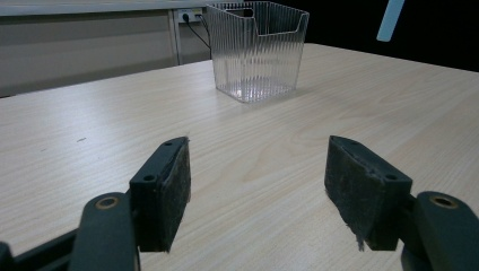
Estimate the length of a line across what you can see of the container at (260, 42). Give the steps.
Actual span ≈ 12.4 cm
Opposite edges: (212, 53), (302, 49)
Span in pixels = √((302 - 212)² + (53 - 49)²) = 90 px
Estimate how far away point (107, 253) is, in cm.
4.9
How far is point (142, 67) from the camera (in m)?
1.575
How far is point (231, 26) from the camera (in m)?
0.290
